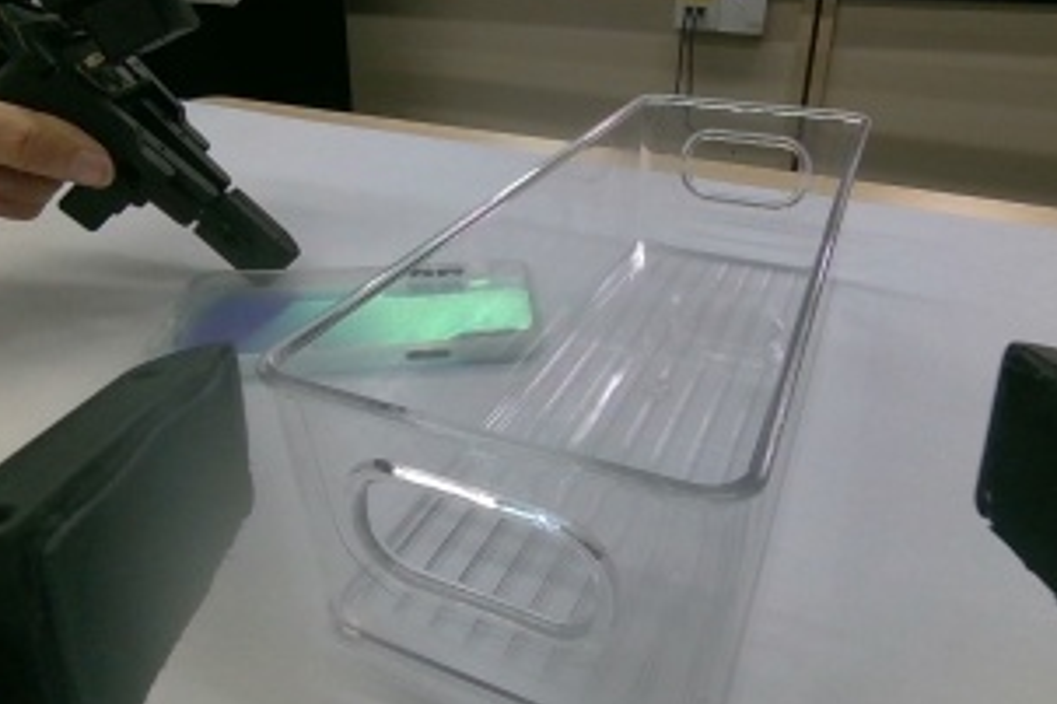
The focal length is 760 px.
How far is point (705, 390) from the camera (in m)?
0.267
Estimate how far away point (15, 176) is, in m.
0.298
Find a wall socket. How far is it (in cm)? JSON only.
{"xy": [729, 12], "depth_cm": 139.4}
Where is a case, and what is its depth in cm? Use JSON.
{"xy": [540, 485], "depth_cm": 12.9}
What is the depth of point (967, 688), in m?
0.169
